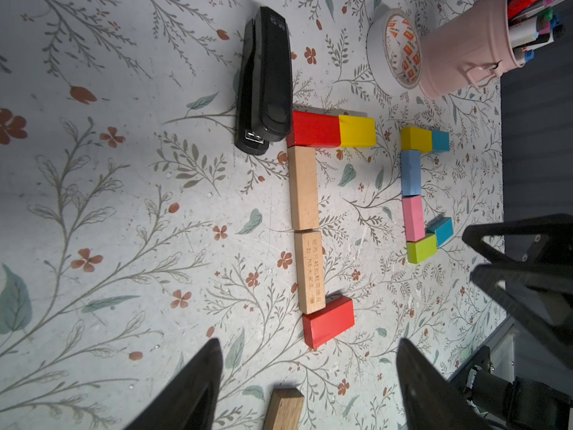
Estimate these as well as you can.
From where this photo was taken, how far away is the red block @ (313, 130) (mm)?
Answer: 234
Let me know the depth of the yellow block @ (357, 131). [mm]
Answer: 266
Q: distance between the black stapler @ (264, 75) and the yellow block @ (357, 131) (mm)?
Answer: 131
